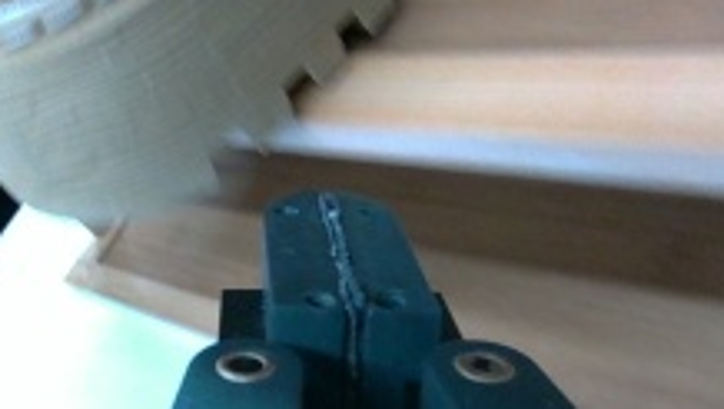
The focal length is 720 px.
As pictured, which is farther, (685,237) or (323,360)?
(685,237)

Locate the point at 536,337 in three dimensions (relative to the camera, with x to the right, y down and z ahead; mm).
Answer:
(70, 54, 308)

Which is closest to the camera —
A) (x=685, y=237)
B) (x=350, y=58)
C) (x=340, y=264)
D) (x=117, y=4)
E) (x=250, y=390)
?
(x=250, y=390)

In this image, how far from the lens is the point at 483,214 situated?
0.356 meters

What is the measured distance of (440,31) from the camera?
0.504ft

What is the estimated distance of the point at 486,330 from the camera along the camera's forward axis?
31.9cm

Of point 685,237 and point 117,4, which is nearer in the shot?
point 117,4

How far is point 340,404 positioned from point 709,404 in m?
0.228

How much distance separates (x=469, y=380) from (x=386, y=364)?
0.037 ft

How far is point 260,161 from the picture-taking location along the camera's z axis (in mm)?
448

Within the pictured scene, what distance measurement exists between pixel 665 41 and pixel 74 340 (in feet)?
1.301

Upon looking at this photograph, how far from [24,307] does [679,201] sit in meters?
0.400

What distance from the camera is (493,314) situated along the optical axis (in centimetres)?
32.2

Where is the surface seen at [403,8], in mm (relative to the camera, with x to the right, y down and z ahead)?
(9, -44, 166)

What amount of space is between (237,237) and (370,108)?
28.2 cm

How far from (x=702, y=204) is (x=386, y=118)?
8.68 inches

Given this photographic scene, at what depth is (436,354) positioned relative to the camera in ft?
0.253

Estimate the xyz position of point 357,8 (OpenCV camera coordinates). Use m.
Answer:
(-0.002, -0.043, 0.160)

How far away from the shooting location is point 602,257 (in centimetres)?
31.9

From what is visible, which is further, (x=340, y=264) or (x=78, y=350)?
(x=78, y=350)

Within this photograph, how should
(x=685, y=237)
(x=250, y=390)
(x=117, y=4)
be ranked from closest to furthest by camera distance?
(x=250, y=390) → (x=117, y=4) → (x=685, y=237)

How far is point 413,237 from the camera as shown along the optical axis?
0.365 meters

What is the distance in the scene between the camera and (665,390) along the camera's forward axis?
0.277 m
